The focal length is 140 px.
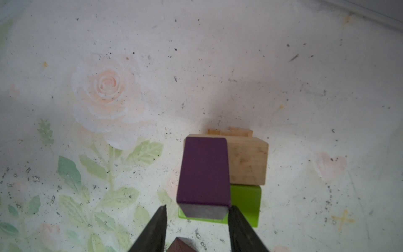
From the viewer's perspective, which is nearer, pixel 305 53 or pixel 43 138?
pixel 305 53

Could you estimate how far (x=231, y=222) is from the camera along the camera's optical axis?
0.085 meters

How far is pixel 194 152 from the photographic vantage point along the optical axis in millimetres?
93

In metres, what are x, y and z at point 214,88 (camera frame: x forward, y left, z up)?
(0.166, -0.020, 0.049)

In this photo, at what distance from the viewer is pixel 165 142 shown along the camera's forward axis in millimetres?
179

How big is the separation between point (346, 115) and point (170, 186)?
0.720ft

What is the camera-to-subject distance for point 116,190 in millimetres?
194

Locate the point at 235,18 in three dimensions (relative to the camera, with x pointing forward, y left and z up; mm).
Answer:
(155, -41, 117)

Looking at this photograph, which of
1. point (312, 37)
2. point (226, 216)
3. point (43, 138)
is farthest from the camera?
point (43, 138)

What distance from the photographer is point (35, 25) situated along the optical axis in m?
0.176

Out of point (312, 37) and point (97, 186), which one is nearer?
point (312, 37)

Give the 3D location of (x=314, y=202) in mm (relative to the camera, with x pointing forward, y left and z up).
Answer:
(172, -142, -78)

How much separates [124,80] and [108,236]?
0.207m

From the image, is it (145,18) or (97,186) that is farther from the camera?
(97,186)

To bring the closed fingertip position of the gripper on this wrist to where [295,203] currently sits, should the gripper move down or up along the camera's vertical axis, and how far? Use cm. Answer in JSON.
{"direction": "down", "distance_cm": 3.1}

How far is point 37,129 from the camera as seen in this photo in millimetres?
194

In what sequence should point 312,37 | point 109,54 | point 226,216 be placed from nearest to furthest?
point 226,216 < point 312,37 < point 109,54

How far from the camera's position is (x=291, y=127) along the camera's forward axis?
163 mm

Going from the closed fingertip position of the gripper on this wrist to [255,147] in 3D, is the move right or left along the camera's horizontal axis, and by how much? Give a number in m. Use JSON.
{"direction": "right", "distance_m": 0.041}

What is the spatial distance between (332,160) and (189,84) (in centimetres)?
18.6

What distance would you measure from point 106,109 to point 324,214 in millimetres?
298

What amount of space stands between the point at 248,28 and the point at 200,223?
229mm

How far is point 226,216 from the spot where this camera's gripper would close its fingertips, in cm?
2.3

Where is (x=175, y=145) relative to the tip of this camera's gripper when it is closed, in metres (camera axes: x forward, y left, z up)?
(0.084, 0.028, 0.036)

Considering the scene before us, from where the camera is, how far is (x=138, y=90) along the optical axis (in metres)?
0.174

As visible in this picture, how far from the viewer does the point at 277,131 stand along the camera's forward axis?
165 mm

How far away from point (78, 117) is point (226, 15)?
0.217 m
